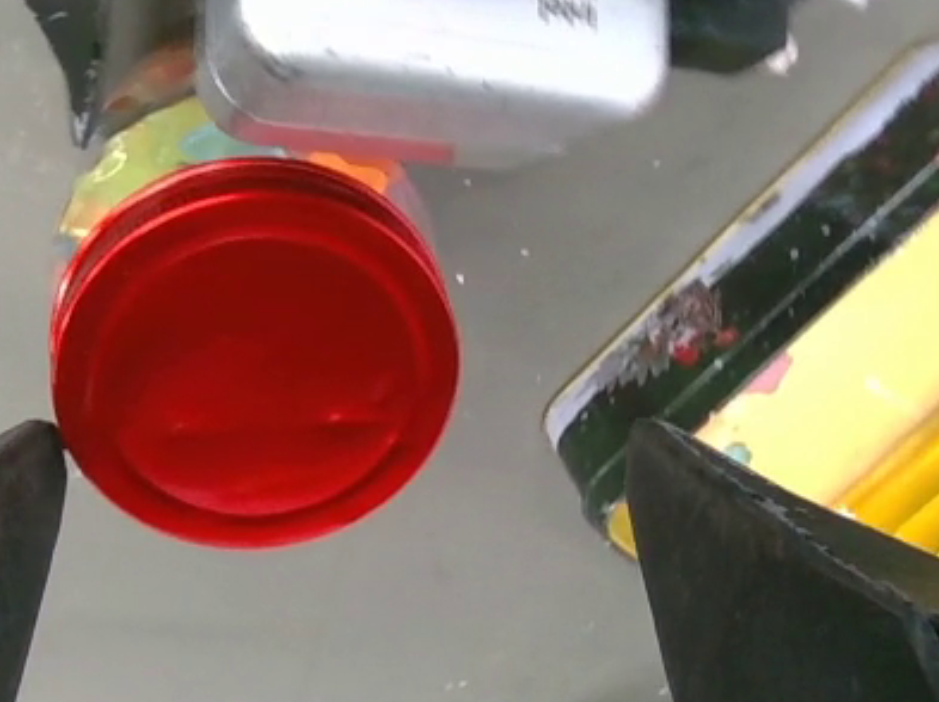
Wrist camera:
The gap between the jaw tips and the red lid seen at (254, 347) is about 2.2 centimeters.
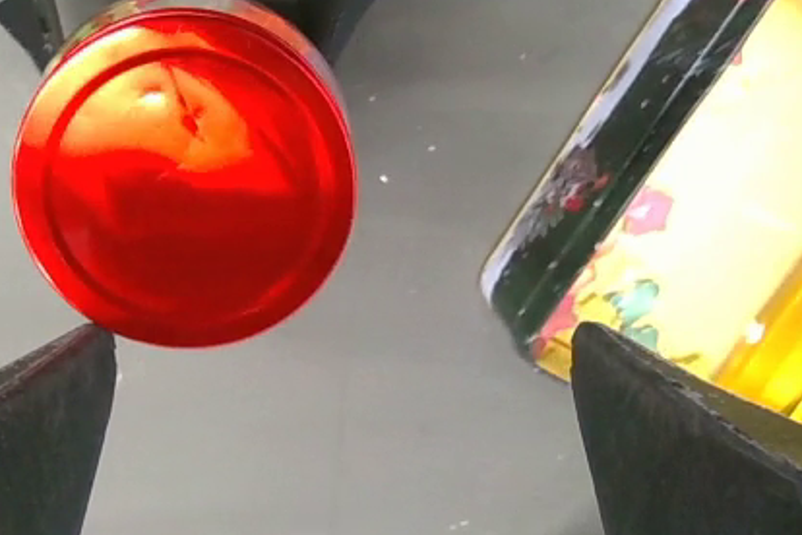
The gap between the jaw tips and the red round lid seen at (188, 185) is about 4.4 centimeters.
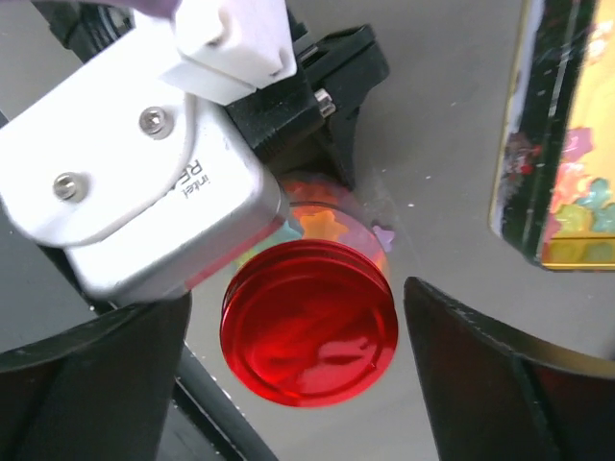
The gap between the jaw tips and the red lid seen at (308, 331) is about 2.4 centimeters.
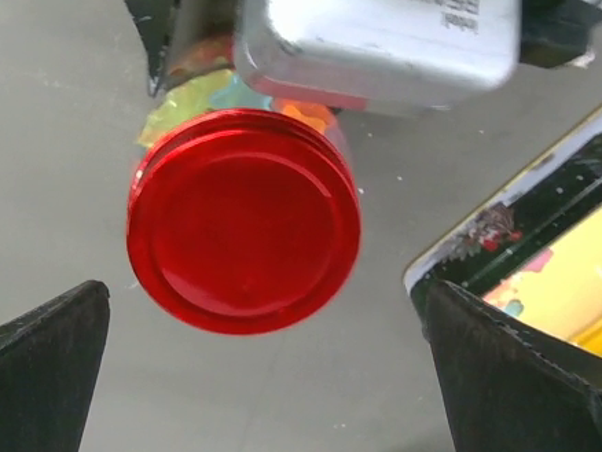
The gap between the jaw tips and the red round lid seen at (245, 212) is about 2.4 centimeters.
